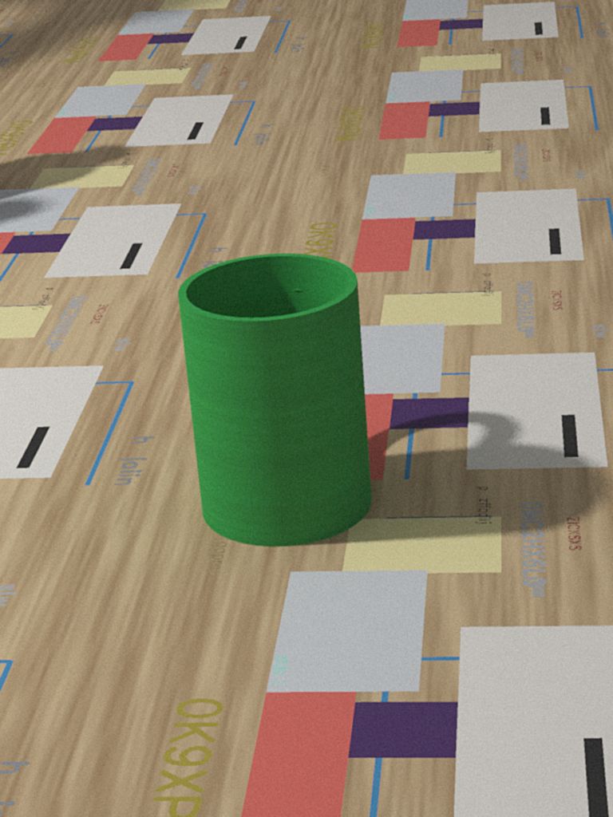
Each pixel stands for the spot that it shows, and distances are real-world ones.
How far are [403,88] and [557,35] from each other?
0.536 feet

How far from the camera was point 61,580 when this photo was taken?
0.654 metres

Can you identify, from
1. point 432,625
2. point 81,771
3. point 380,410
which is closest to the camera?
point 81,771

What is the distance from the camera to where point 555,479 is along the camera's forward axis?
696 millimetres

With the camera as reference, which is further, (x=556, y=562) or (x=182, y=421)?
(x=182, y=421)

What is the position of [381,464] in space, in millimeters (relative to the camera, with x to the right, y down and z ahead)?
(30, 23, 718)

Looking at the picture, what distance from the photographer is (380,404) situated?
768 mm

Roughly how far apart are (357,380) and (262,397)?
0.040m

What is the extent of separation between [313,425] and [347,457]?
2.3cm

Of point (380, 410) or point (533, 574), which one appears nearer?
point (533, 574)

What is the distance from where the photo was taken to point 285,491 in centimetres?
65.4

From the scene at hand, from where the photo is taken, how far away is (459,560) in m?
0.646

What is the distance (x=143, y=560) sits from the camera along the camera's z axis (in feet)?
2.174

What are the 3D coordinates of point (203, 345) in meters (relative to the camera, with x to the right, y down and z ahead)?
(-0.037, -0.023, 0.640)

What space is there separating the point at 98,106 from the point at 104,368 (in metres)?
0.446

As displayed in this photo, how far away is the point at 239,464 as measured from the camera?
2.144 ft

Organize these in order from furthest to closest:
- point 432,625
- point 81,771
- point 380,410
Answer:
1. point 380,410
2. point 432,625
3. point 81,771

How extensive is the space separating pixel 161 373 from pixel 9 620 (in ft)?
0.680

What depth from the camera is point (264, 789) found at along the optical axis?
0.535 meters

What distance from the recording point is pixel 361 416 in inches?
26.19

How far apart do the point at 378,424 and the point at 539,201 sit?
28.2cm

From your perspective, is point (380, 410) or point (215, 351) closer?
point (215, 351)

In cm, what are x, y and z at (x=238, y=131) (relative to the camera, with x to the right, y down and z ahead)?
(-4.4, -17.8, 114.9)
